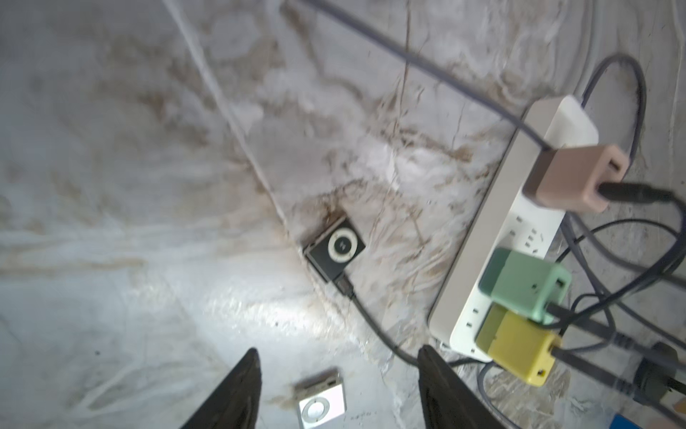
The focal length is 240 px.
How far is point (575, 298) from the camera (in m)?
0.320
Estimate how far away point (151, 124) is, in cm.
13.6
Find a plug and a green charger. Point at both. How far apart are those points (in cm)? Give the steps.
Plug: pixel (568, 174), depth ~ 18.4 cm
Green charger: pixel (525, 282), depth ~ 18.9 cm
Difference across the image ~ 8.3 cm
Depth difference = 18.9 - 18.4 = 0.5 cm
Total distance = sqrt(difference across the image**2 + depth difference**2) = sqrt(8.3**2 + 0.5**2) = 8.3 cm
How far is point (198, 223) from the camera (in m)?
0.152
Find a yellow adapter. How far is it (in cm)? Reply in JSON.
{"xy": [511, 338], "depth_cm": 20.5}
